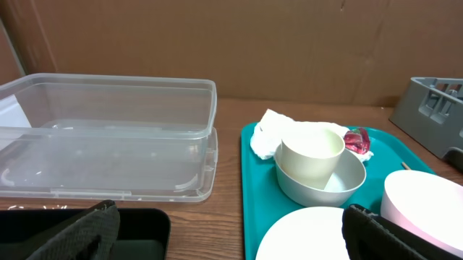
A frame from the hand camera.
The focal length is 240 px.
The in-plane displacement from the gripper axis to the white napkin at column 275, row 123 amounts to 3.3 in to the right and 4.5 in down.
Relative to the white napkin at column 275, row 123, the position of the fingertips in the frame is lower.
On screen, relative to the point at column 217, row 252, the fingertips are higher.
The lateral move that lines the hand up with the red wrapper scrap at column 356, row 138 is 8.4 in to the right.
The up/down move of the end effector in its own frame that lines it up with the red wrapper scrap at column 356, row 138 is 4.6 in down.
